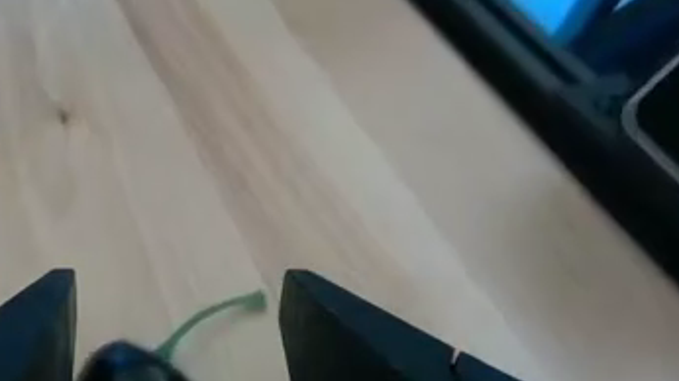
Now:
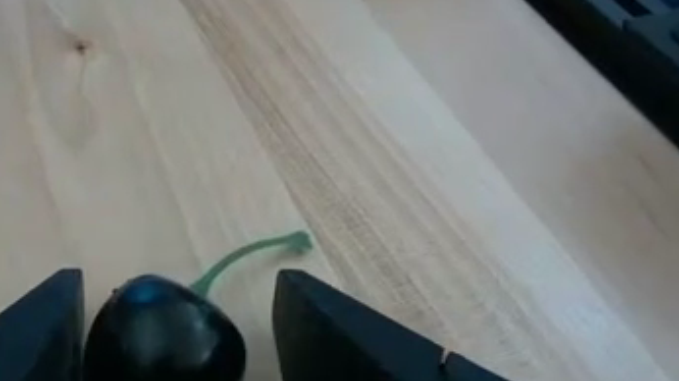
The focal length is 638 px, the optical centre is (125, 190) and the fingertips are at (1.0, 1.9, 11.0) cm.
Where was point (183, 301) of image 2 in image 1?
[149, 364]
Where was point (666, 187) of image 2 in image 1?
[585, 244]
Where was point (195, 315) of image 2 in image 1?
[160, 376]
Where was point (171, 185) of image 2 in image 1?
[145, 247]
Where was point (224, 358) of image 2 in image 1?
out of view
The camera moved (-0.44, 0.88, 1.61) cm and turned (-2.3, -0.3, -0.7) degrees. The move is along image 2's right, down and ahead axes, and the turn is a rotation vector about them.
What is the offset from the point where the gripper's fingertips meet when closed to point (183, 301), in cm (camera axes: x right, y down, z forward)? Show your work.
In image 1: (149, 364)
Lens distortion: small
Corrected for the turn = (149, 364) rotated by (2.3, 0.3, 0.7) degrees = (150, 337)
Disparity in y = 337 - 301 = 36 px
Pixels from centre = 337 - 190 = 147 px
Depth = (focal length × move down - pixels from centre × move ahead) / disparity = (638 × 0.88 - 147 × 1.61) / 36 = (561.44 - 236.67) / 36 = 324.77 / 36 = 9.0 cm
Right of the camera = (x - centre x) × depth / focal length = (183 - 125) × 9.0 / 638 = 0.8 cm
Down from the camera = (y - centre y) × depth / focal length = (301 - 190) × 9.0 / 638 = 1.6 cm
From the fingertips = (right, down, depth) - fingertips = (0.8, 1.6, 9.0) - (1.0, 1.9, 11.0) = (-0.2, -0.3, -2.0) cm
Is that point where the fingertips would close? yes
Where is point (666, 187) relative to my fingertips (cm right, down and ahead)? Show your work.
In image 1: (585, 244)
Lens distortion: small
Corrected for the turn = (585, 244) rotated by (2.3, 0.3, 0.7) degrees = (588, 224)
Disparity in x = 588 - 666 = -78 px
Pixels from centre = 588 - 125 = 463 px
Depth = (focal length × move right - pixels from centre × move ahead) / disparity = (638 × (-0.44) - 463 × 1.61) / (-78) = (-280.72 - 745.43) / (-78) = -1026.15 / (-78) = 13.2 cm
Right of the camera ≈ 11.4 cm
Down from the camera ≈ -0.1 cm
From the fingertips = (right, down, depth) - fingertips = (11.4, -0.1, 13.2) - (1.0, 1.9, 11.0) = (10.4, -2.0, 2.2) cm
Is that point where the fingertips would close? no
